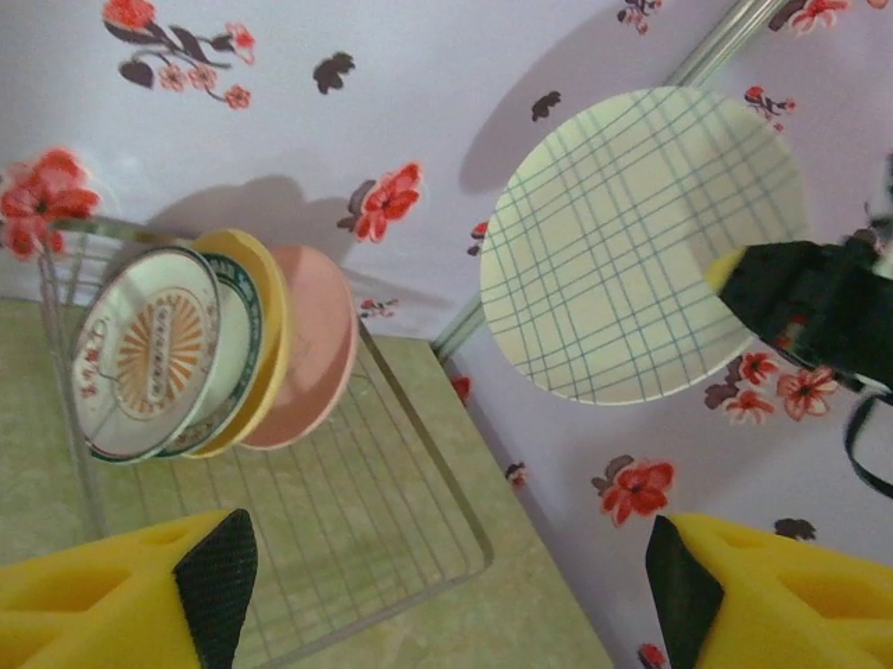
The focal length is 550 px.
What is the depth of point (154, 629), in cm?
6.4
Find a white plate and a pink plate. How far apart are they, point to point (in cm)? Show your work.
White plate: at (662, 180), depth ≈ 41.5 cm
Pink plate: at (327, 331), depth ≈ 51.4 cm
Difference across the image ≈ 29.8 cm
Depth difference = 51.4 - 41.5 = 9.9 cm
Distance = sqrt(difference across the image^2 + depth difference^2) = sqrt(29.8^2 + 9.9^2) = 31.4 cm
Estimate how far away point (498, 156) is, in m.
0.682
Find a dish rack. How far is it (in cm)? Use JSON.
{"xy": [367, 528], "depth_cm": 58.5}
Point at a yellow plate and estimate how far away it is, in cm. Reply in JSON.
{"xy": [237, 244], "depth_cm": 47.0}
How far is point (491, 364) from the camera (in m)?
0.900
